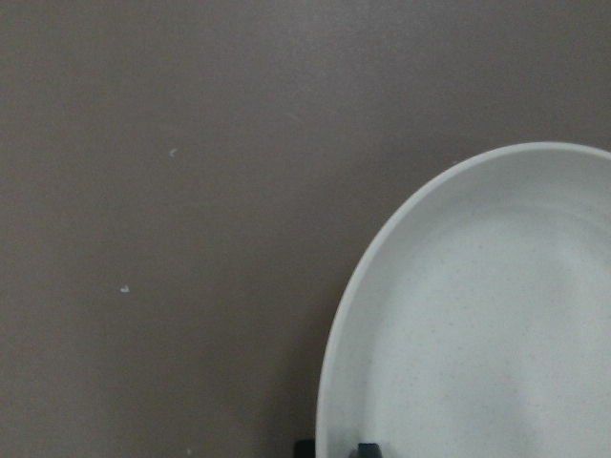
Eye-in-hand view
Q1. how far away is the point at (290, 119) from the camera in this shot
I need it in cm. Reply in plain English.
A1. The range from the camera to the point at (290, 119) is 16.8cm.

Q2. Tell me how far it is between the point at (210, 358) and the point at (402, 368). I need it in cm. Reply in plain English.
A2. The estimated distance from the point at (402, 368) to the point at (210, 358) is 6.8cm.

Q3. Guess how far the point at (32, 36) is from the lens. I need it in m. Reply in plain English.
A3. The depth of the point at (32, 36) is 0.148m.

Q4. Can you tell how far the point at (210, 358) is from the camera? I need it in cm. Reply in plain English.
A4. In camera coordinates, the point at (210, 358) has a depth of 14.9cm.

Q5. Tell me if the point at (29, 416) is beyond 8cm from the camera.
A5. yes

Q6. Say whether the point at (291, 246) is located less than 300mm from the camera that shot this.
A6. yes

